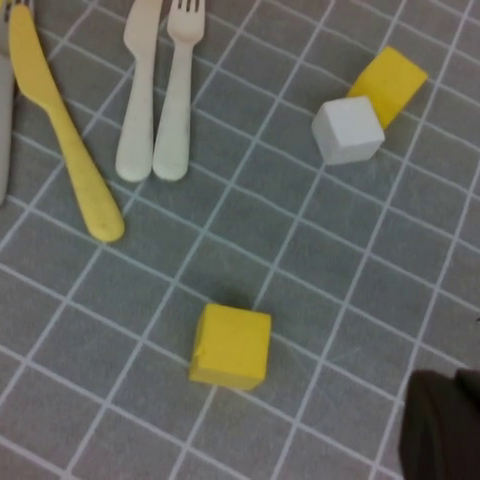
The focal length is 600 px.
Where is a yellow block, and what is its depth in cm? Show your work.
Location: (231, 346)
Opposite edges: (224, 386), (239, 309)
Span in the image = √((239 - 224)² + (386 - 309)²) = 78 px
True span ≈ 4.4 cm
Distance = focal length · true span / span in the image = 600 · 4.4 / 78 = 33.8 cm
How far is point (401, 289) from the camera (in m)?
0.386
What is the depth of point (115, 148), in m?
0.390
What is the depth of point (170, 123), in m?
0.393
